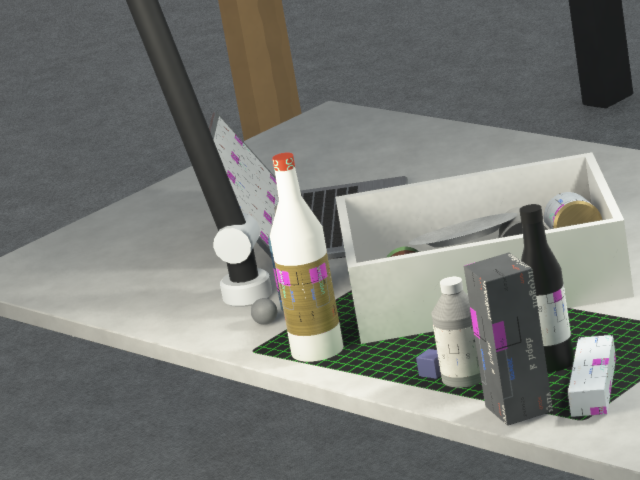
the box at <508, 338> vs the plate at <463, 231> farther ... The plate.
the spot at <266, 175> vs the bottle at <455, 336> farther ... The spot at <266, 175>.
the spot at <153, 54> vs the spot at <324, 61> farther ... The spot at <324, 61>.
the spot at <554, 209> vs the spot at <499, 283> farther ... The spot at <554, 209>.
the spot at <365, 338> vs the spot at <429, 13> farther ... The spot at <429, 13>.
